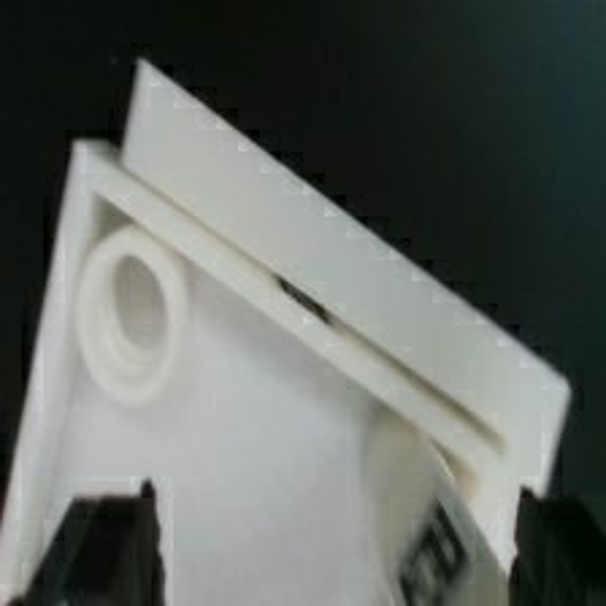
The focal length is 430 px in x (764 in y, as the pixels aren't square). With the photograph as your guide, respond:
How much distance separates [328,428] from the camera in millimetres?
187

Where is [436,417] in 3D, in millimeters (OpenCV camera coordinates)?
(50, 26, 165)

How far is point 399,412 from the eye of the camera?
16.3 cm

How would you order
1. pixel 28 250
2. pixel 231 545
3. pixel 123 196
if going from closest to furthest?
pixel 123 196 < pixel 28 250 < pixel 231 545

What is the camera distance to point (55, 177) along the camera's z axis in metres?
0.16

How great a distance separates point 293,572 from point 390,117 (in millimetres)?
119

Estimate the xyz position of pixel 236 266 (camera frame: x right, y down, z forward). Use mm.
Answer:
(-25, -6, 150)

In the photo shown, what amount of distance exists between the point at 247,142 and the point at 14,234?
0.09m

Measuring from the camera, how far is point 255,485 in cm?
18.5

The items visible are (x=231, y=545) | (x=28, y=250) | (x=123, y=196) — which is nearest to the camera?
(x=123, y=196)

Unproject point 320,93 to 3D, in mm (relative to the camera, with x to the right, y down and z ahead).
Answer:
(5, -47, 173)

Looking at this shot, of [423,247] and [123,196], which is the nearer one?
[123,196]

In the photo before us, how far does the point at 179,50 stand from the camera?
0.17 m

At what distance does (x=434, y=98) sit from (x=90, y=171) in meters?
0.13

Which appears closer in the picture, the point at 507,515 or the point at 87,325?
the point at 87,325

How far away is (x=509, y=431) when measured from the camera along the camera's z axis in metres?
0.17

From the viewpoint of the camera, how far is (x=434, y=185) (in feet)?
0.60

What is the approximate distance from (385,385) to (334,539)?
56mm

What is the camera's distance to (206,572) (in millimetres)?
186

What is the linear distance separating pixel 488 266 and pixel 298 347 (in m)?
0.09

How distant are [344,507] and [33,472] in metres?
0.12

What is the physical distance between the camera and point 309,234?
0.500 feet

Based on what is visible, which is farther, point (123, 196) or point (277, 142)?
point (277, 142)
